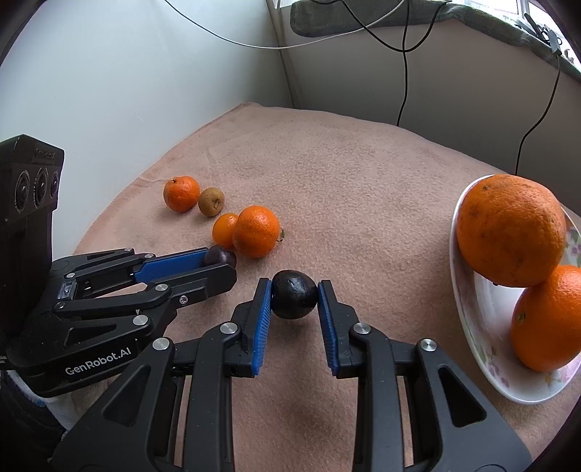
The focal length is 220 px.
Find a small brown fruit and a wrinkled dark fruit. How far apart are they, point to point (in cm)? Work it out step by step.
Small brown fruit: at (210, 202), depth ≈ 19.3 cm
Wrinkled dark fruit: at (295, 295), depth ≈ 11.1 cm
Difference across the image ≈ 9.5 cm
Depth difference = 19.3 - 11.1 = 8.2 cm
Total distance = sqrt(difference across the image^2 + depth difference^2) = sqrt(9.5^2 + 8.2^2) = 12.5 cm
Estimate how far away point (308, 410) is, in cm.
9.3
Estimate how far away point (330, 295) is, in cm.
10.3
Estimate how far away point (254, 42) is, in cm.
31.9
